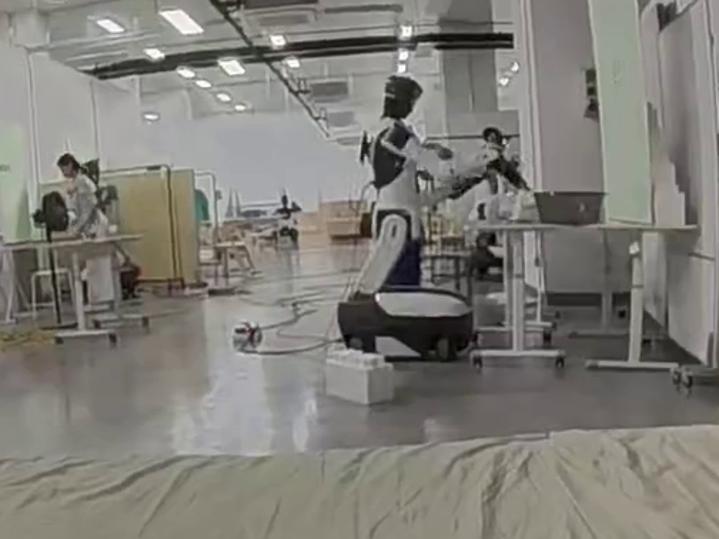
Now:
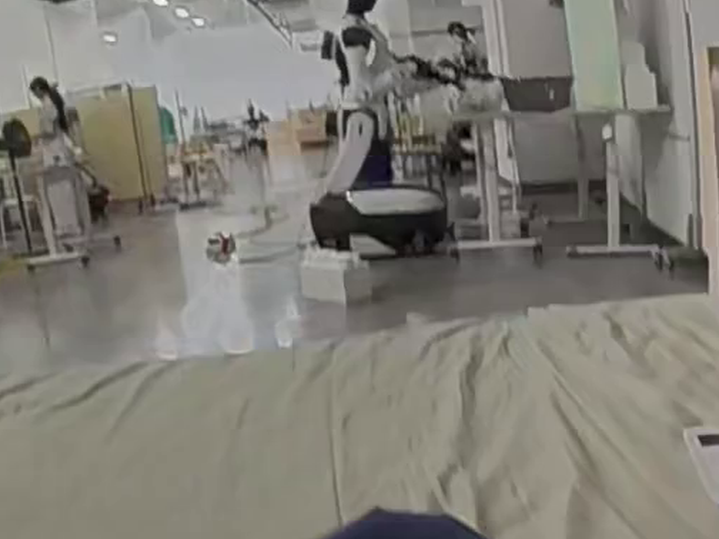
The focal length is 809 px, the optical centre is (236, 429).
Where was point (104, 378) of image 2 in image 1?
[139, 470]
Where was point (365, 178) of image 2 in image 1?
[395, 280]
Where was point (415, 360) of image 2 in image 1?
[439, 477]
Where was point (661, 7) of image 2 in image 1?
[693, 126]
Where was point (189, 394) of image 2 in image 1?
[220, 494]
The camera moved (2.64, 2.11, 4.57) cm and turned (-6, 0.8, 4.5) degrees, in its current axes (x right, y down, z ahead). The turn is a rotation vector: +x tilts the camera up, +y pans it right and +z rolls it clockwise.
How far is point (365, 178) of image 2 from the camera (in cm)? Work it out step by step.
Same point in image 1: (395, 280)
Lens distortion: too large to triangulate
Estimated depth: about 414.8 cm
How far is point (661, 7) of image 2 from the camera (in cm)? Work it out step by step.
Same point in image 1: (693, 126)
Lens distortion: too large to triangulate
Estimated depth: about 309.9 cm
